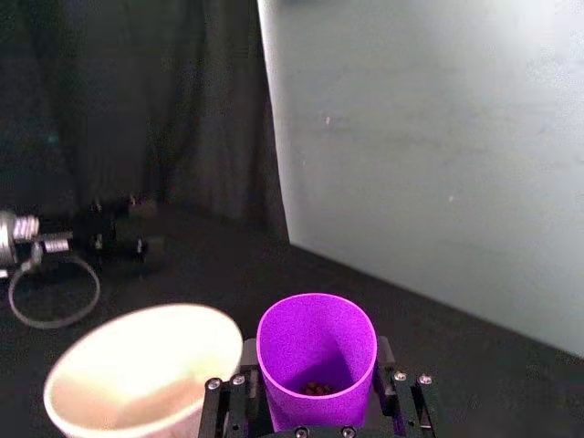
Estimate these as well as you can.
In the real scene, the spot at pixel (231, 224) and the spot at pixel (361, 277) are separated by 32.2 cm, point to point.
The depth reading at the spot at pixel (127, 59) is 78.1 cm.
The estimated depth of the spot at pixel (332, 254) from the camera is 98.0 cm.
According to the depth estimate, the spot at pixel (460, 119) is 64.0 cm from the camera.
